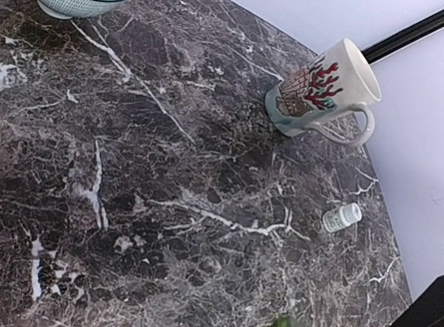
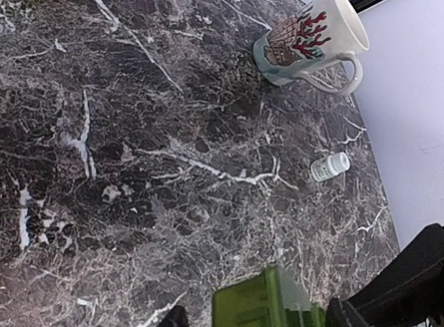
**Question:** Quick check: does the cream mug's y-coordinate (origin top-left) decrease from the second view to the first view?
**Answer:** No.

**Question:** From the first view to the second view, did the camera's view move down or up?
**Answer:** Down.

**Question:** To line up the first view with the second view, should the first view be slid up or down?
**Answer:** Up.

